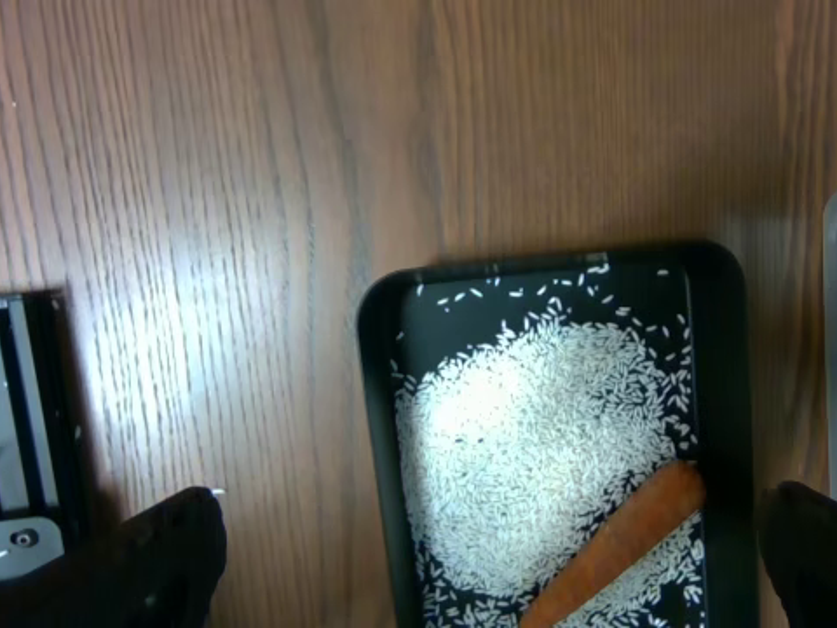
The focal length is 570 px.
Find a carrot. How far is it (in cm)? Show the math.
Pixel: (666, 498)
Edges: (595, 535), (627, 567)
Size in pixels = √((627 - 595)² + (567 - 535)²) = 45 px
Physical size ≈ 2.3 cm
Depth = focal length × physical size / size in pixels = 570 × 2.3 / 45 = 29.1 cm
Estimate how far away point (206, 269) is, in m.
0.286
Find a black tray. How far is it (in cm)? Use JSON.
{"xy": [705, 290], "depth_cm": 30.4}
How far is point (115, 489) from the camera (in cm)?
29.3
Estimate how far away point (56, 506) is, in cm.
26.8
